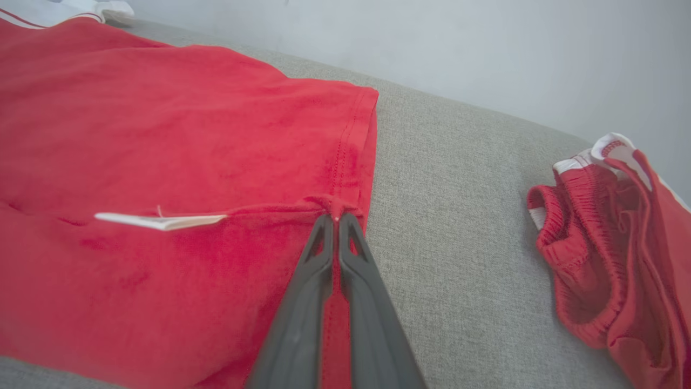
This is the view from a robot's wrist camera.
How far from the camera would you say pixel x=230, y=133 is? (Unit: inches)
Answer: 7.2 in
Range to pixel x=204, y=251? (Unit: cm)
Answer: 13.5 cm
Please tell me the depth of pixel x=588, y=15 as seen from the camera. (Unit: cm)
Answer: 30.7 cm
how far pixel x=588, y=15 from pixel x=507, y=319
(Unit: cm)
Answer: 40.0 cm
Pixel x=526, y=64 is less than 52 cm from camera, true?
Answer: yes
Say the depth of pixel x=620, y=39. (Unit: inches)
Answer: 12.5 in
